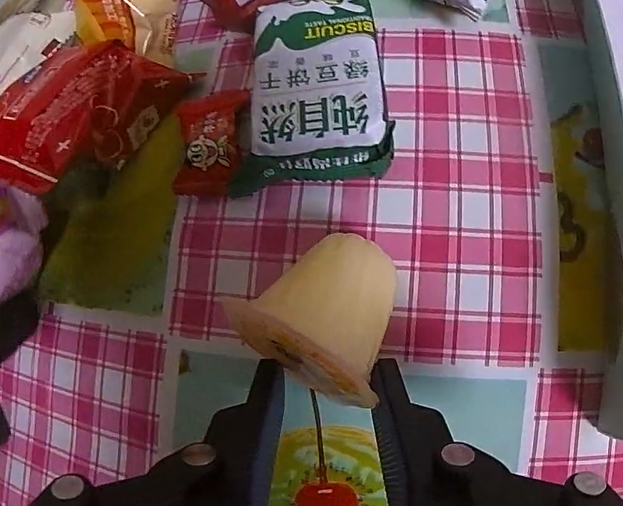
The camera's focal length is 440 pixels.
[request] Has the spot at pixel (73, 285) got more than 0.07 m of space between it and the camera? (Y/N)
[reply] Y
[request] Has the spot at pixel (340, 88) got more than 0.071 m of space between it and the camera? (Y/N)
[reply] Y
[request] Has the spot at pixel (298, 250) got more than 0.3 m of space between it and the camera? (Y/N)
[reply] N
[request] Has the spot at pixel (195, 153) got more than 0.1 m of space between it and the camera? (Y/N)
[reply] Y
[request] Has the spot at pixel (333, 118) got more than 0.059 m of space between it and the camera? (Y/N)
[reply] Y
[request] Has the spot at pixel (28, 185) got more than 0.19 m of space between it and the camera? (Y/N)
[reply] N
